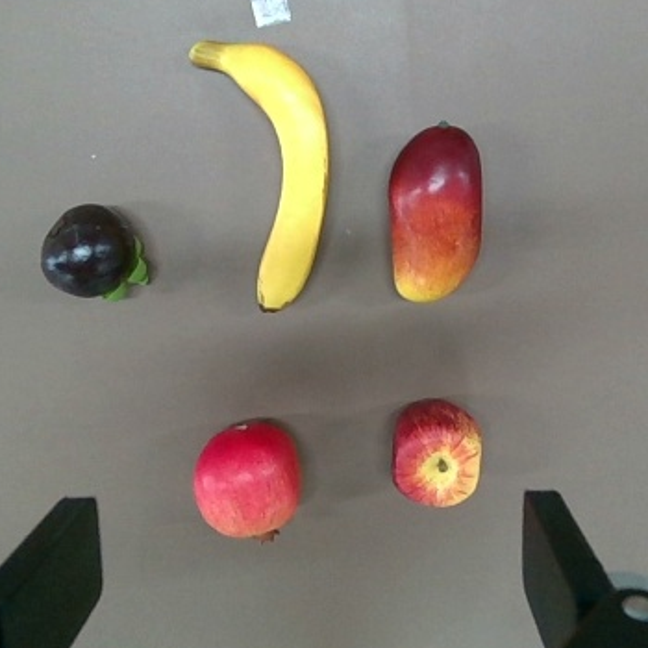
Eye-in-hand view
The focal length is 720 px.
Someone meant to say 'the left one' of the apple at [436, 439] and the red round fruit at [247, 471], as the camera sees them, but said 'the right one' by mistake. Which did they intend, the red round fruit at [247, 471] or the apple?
The red round fruit

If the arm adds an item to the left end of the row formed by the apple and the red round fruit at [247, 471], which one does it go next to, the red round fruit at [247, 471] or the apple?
The red round fruit

